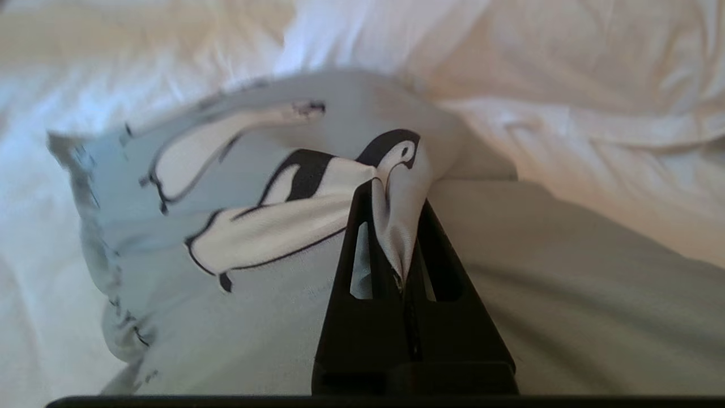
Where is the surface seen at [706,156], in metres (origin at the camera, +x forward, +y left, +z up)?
(0.494, -0.469, 0.066)

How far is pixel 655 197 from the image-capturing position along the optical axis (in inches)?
18.12

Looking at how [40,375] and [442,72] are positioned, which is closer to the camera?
[40,375]

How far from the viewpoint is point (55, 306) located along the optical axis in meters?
0.337

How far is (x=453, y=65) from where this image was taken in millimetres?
445

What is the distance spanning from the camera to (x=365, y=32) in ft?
1.408

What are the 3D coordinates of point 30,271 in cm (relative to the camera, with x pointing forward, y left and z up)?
(35.0, 32.1, -6.4)

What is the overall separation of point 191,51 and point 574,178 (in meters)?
0.551

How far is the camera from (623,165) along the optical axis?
48.1 centimetres

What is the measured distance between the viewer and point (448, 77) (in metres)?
0.456

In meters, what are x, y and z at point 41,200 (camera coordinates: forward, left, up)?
(0.388, 0.344, 0.004)

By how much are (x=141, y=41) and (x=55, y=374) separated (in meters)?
0.441

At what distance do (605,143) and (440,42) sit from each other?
10.62 inches

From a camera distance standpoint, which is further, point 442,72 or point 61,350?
point 442,72

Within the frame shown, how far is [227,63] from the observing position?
1.688 feet

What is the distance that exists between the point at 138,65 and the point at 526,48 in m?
0.507

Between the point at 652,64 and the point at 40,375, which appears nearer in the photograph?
the point at 40,375

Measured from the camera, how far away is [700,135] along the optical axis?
48.2 centimetres

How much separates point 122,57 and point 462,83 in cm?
46.4

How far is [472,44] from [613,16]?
0.534 feet

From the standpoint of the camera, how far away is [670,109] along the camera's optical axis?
468 millimetres
